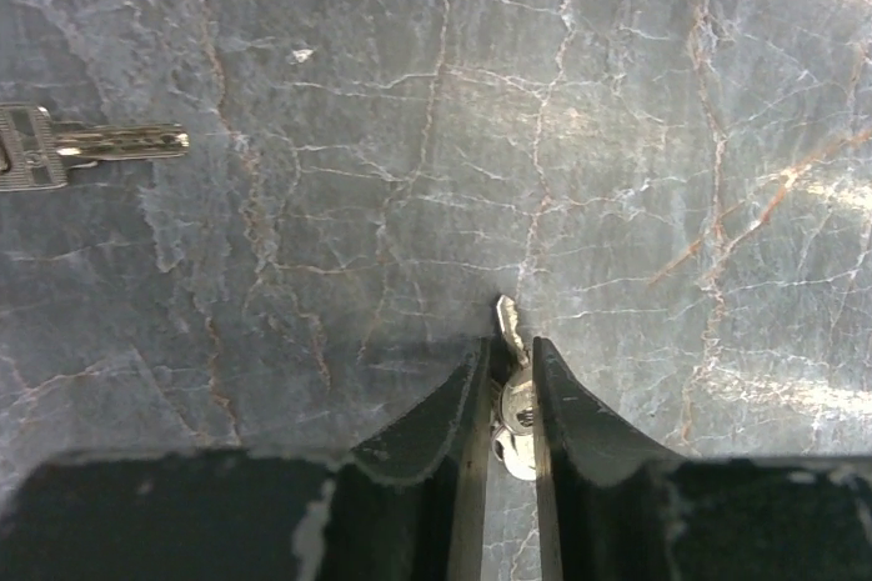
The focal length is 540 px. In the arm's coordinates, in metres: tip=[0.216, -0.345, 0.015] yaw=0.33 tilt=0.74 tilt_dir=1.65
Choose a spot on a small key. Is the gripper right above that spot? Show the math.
Small key: pixel (31, 150)
Spot straight below the gripper: (506, 346)
Offset right in the picture ~ -0.105 m
Offset up in the picture ~ 0.053 m
Picture right, in the arm's axes = (cos(yaw), sin(yaw)) = (cos(0.33), sin(0.33)) = (0.946, 0.324)
Picture up, in the arm's axes = (-sin(yaw), cos(yaw)) = (-0.324, 0.946)
Move = offset right * picture right + offset up * picture up = -0.105 * (0.946, 0.324) + 0.053 * (-0.324, 0.946) = (-0.117, 0.016) m
Target = tip + move = (0.216, -0.345) + (-0.117, 0.016) = (0.099, -0.329) m
Distance to move = sqrt((-0.117)**2 + 0.016**2) = 0.118 m
Lined up (within 0.02 m)? 0.118 >= 0.02, so no
